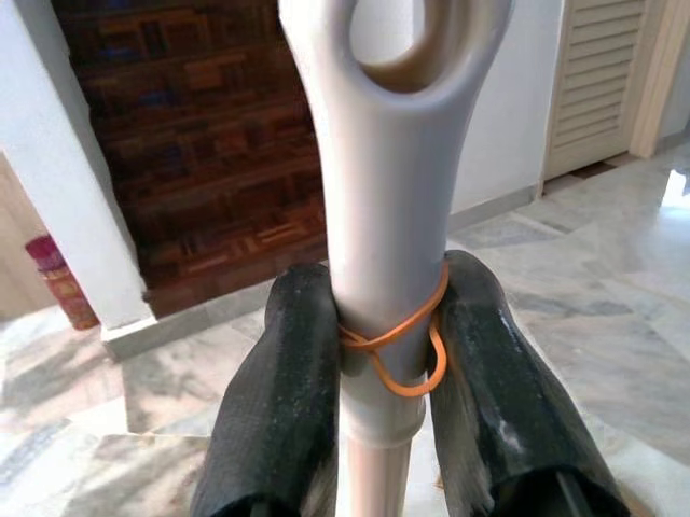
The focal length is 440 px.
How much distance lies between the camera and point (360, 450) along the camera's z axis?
0.354 feet

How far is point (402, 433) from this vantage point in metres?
0.10

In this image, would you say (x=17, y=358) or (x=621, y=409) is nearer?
(x=621, y=409)

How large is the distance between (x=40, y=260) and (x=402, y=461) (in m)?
1.42

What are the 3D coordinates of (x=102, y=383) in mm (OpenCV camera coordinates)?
(-647, 331, 1137)

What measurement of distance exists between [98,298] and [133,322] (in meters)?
0.11

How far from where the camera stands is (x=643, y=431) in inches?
33.97

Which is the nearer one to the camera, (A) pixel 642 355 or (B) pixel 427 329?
(B) pixel 427 329

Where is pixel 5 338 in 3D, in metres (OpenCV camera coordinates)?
(-1.071, 0.251, 1.350)

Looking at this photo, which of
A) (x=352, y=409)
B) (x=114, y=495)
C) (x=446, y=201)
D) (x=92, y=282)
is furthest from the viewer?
(x=92, y=282)

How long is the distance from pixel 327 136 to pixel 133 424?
115.2 centimetres

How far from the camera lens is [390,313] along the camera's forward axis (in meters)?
0.08

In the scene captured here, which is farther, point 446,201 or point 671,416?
point 671,416

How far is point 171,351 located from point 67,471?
1.181ft

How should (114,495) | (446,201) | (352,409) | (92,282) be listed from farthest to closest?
(92,282)
(114,495)
(352,409)
(446,201)

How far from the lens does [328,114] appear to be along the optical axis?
0.203ft

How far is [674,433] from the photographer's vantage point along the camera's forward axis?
85.4cm

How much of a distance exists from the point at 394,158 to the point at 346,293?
2.6 cm

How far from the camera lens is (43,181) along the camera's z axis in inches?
37.09

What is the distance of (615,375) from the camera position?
38.22 inches

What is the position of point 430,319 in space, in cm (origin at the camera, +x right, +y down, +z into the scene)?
(1.5, 1.1, 8.0)

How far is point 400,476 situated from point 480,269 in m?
0.07

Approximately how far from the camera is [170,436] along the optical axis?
978 millimetres
